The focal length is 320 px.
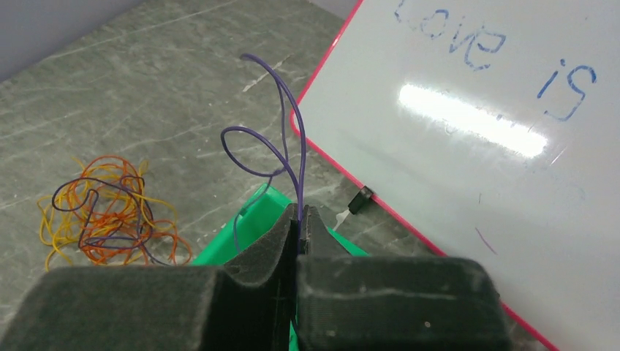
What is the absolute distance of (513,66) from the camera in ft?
0.95

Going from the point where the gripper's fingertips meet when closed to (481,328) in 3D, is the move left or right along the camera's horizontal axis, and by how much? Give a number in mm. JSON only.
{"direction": "right", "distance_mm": 21}

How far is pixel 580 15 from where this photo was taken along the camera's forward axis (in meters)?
0.27

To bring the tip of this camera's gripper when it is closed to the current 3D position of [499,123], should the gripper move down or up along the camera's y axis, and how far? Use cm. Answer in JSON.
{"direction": "up", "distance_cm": 6.6}

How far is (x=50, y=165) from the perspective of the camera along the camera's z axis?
391mm

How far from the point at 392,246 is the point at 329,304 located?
34.2cm

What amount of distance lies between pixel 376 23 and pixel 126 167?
1.132 feet

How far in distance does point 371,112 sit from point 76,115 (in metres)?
0.40

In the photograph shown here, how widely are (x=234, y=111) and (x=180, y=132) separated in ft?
0.25

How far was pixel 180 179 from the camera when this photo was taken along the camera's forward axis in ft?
1.27

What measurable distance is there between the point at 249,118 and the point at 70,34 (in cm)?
34.7

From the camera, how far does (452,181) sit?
1.030 ft

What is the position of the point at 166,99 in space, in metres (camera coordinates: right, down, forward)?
(-0.211, -0.106, 0.446)

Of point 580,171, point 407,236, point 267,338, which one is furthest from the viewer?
point 407,236

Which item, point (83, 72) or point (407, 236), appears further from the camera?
point (83, 72)

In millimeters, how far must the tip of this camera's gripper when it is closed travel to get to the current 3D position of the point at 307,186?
238

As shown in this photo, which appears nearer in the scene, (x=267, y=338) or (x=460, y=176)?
(x=267, y=338)

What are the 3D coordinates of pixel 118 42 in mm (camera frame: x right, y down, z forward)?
(-313, -208, 497)

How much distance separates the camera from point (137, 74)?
46.5 centimetres

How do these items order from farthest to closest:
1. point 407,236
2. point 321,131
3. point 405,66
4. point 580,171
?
point 321,131
point 407,236
point 405,66
point 580,171

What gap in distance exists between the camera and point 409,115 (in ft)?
1.10

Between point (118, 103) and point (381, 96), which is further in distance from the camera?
point (118, 103)

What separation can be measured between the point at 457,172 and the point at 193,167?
0.998 feet

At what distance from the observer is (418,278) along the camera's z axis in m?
0.03

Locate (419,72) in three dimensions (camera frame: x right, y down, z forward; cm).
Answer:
(10.8, -10.6, 33.1)

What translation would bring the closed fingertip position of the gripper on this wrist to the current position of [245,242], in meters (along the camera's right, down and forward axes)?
(-0.059, 0.044, 0.142)

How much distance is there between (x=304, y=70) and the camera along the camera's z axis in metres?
0.48
